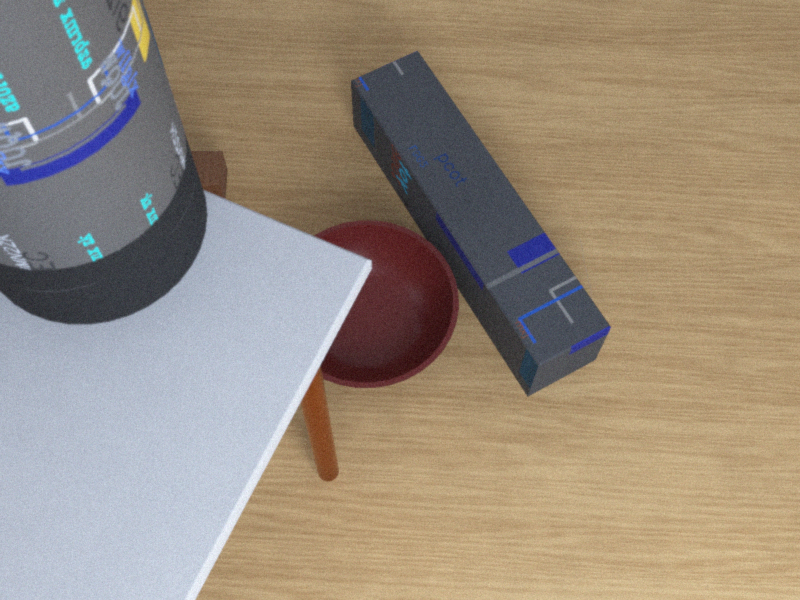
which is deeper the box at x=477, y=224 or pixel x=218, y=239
The box at x=477, y=224 is further.
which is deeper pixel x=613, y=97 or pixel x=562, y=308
Pixel x=613, y=97 is further.
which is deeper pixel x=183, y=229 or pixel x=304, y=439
Pixel x=304, y=439 is further.
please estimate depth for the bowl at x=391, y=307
Looks like 22.3 inches.
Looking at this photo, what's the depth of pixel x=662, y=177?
It's about 23.9 inches away.
